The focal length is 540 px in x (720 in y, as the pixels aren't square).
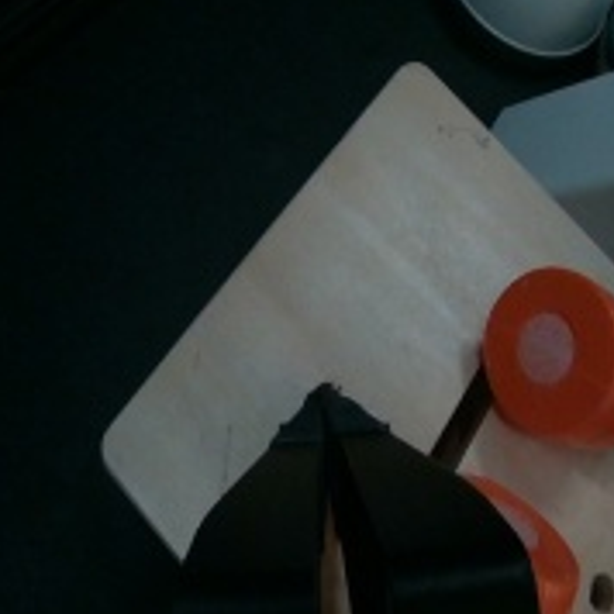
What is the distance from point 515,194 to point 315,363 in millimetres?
81

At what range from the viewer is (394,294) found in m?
0.16

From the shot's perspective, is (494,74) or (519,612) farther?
(494,74)

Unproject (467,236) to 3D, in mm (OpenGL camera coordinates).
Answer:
(51, 17, -171)

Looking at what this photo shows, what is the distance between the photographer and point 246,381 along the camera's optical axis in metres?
0.15

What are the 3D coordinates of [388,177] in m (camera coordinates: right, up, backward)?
(0.026, 0.030, -0.172)

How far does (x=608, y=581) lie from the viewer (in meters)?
0.15

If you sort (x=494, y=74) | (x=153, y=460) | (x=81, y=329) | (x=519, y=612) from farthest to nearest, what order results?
(x=494, y=74) → (x=81, y=329) → (x=153, y=460) → (x=519, y=612)

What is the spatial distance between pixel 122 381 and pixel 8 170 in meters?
0.12

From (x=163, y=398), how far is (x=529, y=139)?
0.21 meters

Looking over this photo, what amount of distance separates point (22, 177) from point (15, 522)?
146 millimetres

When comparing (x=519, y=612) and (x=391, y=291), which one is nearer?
(x=519, y=612)

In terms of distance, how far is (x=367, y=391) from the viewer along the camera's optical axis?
0.501 ft

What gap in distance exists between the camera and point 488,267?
16.9 centimetres

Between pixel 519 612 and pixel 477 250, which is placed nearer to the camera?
pixel 519 612

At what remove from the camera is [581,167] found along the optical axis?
228 millimetres

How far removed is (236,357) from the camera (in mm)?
150

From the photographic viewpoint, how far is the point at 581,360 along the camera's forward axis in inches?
5.27

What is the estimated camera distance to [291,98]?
1.149 ft

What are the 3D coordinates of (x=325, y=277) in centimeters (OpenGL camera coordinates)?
(0.6, 0.6, -16.0)

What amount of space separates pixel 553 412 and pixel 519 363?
0.01 m

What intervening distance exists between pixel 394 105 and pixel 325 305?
5.9cm

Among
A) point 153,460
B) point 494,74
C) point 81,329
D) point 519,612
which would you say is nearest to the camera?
point 519,612
